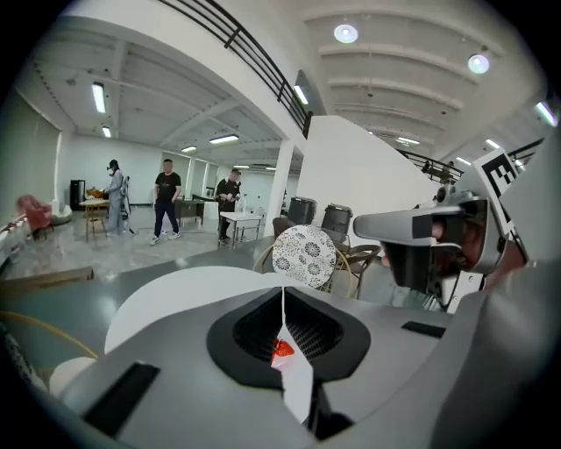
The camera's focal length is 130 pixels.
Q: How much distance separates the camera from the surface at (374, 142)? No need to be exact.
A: roughly 2.7m
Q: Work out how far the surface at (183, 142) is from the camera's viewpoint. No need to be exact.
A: roughly 3.8m
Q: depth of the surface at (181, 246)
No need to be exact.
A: roughly 2.2m
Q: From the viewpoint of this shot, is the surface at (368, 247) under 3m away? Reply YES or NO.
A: YES
